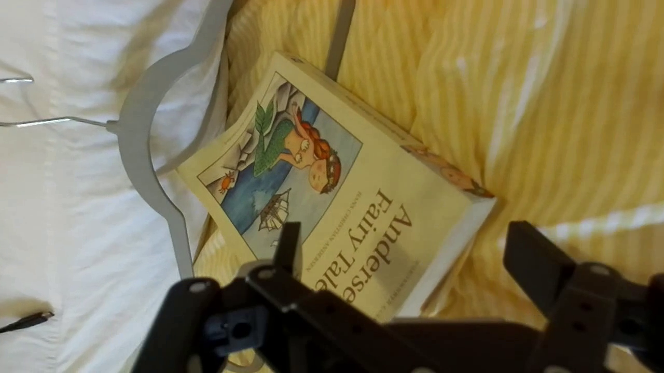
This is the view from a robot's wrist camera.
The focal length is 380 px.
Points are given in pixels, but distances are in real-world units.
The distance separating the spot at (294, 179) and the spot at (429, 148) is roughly 9 centimetres.
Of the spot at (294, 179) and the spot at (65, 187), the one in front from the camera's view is the spot at (294, 179).
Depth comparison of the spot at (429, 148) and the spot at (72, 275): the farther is the spot at (72, 275).
